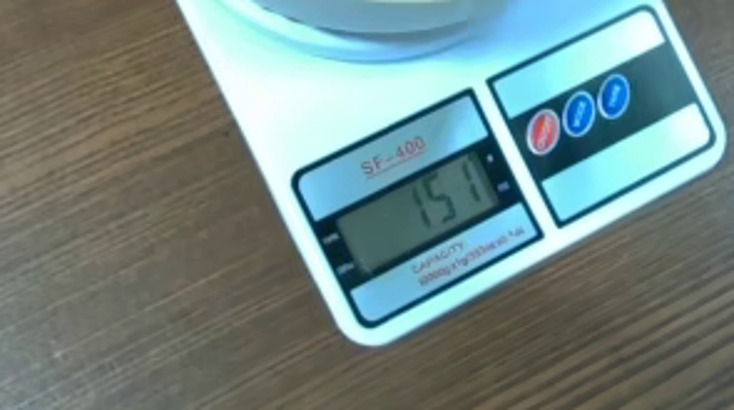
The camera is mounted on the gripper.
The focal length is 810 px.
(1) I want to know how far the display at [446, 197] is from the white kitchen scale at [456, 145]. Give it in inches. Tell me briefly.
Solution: Just about 0.7 inches.
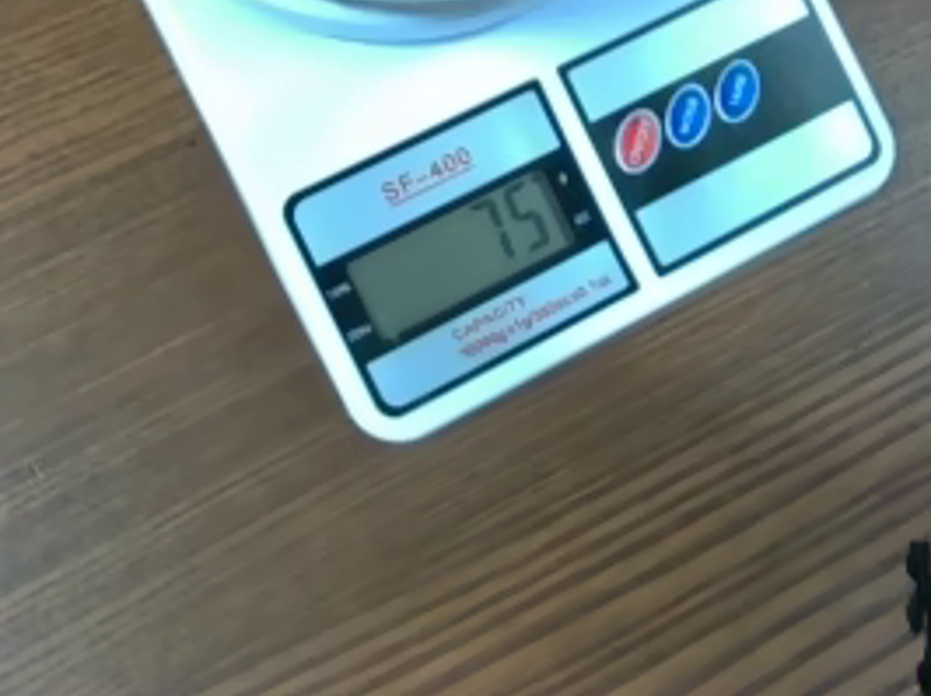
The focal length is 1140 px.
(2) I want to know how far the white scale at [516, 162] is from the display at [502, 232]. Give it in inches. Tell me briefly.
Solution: Just about 0.7 inches.
